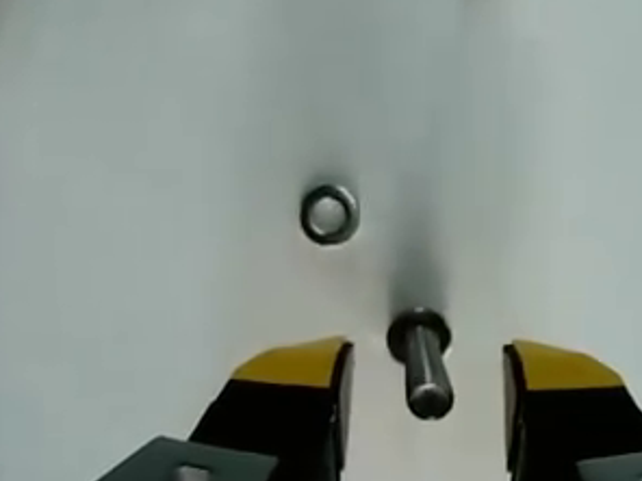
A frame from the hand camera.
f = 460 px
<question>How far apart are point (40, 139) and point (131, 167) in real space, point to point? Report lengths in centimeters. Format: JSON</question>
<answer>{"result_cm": 5.3}</answer>
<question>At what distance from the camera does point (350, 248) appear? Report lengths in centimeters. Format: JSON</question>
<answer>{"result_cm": 14.7}</answer>
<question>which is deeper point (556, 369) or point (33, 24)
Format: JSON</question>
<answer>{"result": "point (33, 24)"}</answer>
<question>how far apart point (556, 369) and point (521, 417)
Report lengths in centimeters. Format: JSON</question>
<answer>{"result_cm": 1.5}</answer>
